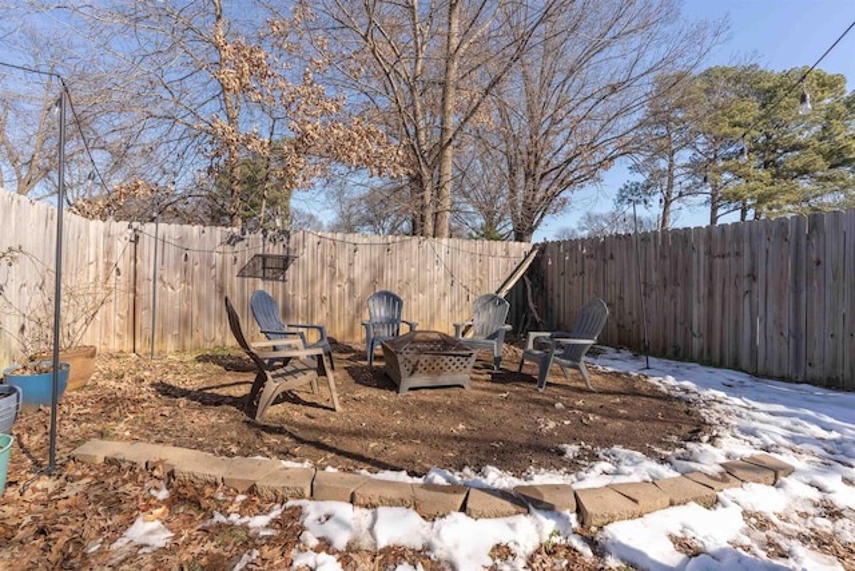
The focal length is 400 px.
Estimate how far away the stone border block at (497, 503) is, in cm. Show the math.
Edges: (465, 503), (528, 507)
True size ≈ 27.6 cm
Size in pixels = √((528 − 465)² + (507 − 503)²) = 63 px
Distance from the camera = focal length × true size / size in pixels = 400 × 27.6 / 63 = 175.2 cm
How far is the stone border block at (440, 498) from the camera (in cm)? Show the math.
Edges: (413, 496), (466, 496)
True size ≈ 23.0 cm
Size in pixels = 466 − 413 = 53 px
Distance from the camera = focal length × true size / size in pixels = 400 × 23.0 / 53 = 173.6 cm
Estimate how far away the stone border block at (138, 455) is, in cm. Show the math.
Edges: (109, 455), (158, 461)
True size ≈ 25.9 cm
Size in pixels = √((158 − 109)² + (461 − 455)²) = 49 px
Distance from the camera = focal length × true size / size in pixels = 400 × 25.9 / 49 = 211.4 cm
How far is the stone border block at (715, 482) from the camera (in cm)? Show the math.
Edges: (685, 478), (741, 481)
True size ≈ 28.2 cm
Size in pixels = √((741 − 685)² + (481 − 478)²) = 56 px
Distance from the camera = focal length × true size / size in pixels = 400 × 28.2 / 56 = 201.4 cm
